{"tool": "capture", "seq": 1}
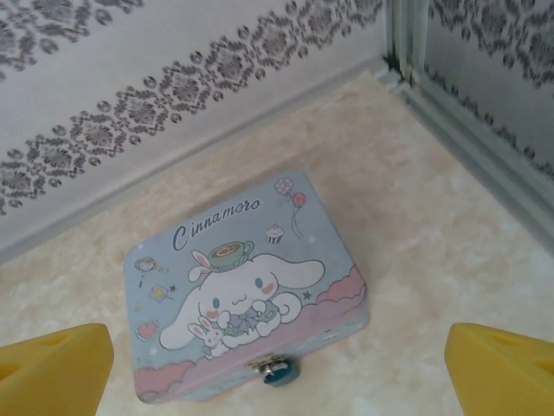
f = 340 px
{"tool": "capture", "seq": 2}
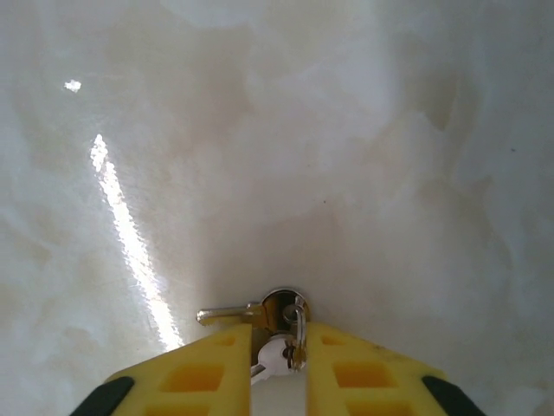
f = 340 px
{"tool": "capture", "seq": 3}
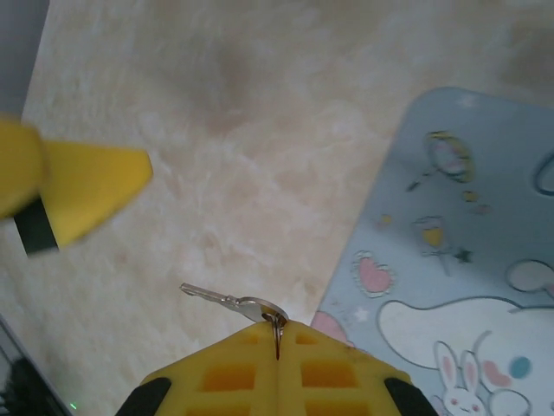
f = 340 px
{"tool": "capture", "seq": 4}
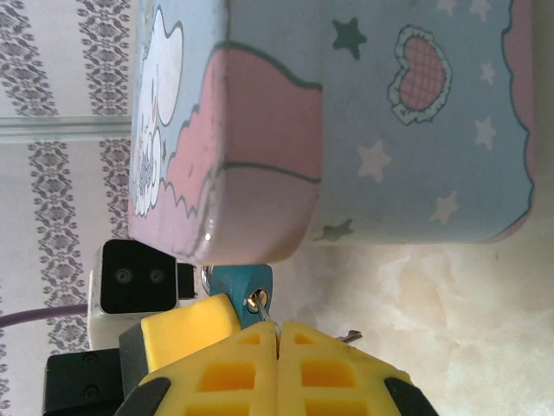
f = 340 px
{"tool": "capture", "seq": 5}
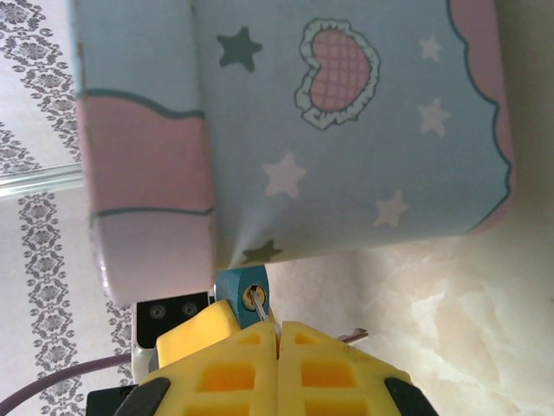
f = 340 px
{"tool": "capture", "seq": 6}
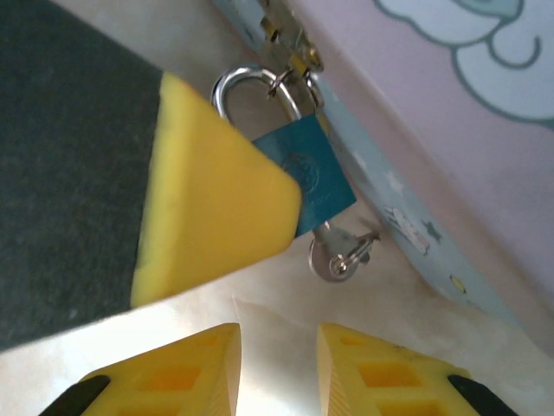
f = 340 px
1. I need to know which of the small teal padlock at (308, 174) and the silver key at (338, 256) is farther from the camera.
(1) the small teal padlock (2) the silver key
2
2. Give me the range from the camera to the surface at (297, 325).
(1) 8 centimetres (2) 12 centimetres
2
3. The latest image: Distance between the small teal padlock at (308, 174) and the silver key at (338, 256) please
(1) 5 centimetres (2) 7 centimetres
1
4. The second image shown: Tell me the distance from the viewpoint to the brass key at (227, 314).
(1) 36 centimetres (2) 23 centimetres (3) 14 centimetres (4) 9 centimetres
4
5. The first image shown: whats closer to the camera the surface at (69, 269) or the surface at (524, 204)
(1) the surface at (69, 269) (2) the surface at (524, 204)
2
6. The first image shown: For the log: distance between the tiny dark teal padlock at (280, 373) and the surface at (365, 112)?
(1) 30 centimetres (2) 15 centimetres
1
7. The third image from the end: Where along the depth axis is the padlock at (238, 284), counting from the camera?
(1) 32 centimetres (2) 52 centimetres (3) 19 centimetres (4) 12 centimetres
4
